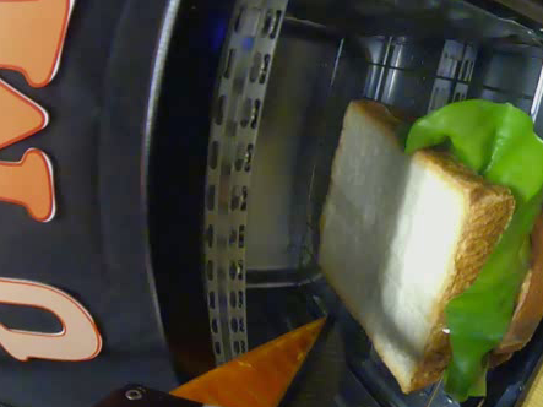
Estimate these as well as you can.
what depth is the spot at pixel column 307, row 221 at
0.321 metres
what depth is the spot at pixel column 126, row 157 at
0.523 metres
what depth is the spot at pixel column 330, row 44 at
0.265 metres
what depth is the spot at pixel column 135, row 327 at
0.665 metres
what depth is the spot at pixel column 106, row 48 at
0.449 metres
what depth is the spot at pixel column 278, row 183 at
0.304 metres
